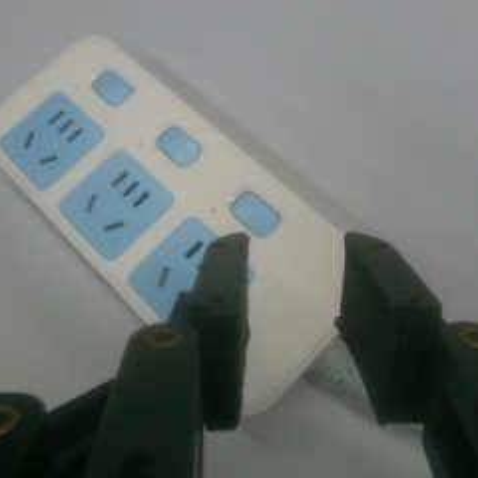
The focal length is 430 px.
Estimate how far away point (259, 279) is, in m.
0.15
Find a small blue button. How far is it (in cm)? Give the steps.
Pixel: (251, 210)
Edge pixels: (239, 197), (272, 230)
Apparent span = sqrt((272 - 239)^2 + (230 - 197)^2) = 47 px
True span: about 1.8 cm
Depth = focal length * true span / apparent span = 430 * 1.8 / 47 = 16.5 cm
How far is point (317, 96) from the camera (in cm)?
20.5
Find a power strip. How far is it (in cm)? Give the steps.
Pixel: (142, 184)
Edge pixels: (110, 282), (235, 146)
Apparent span = sqrt((235 - 110)^2 + (282 - 146)^2) = 185 px
True span: about 6.9 cm
Depth = focal length * true span / apparent span = 430 * 6.9 / 185 = 16.0 cm
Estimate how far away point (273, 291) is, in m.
0.15
